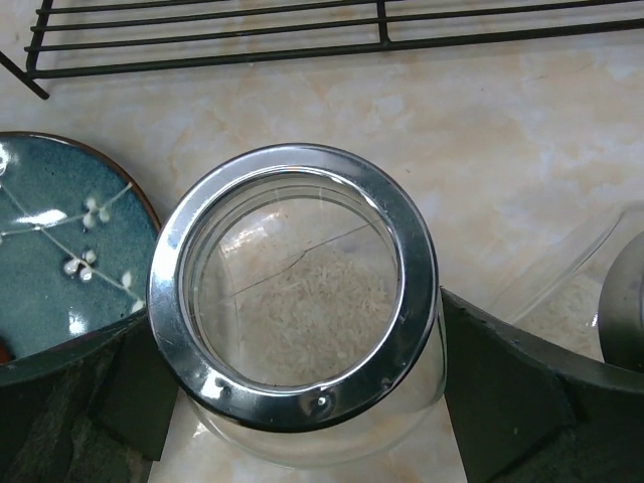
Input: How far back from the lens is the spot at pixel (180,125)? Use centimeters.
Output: around 23.1 centimeters
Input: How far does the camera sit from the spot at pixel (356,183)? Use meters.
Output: around 0.102 meters
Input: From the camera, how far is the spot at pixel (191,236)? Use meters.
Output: around 0.102 meters
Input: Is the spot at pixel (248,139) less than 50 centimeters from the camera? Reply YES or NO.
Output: YES
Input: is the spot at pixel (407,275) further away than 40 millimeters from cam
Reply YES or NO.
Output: YES
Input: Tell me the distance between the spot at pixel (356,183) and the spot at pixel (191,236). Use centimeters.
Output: around 4.5 centimeters
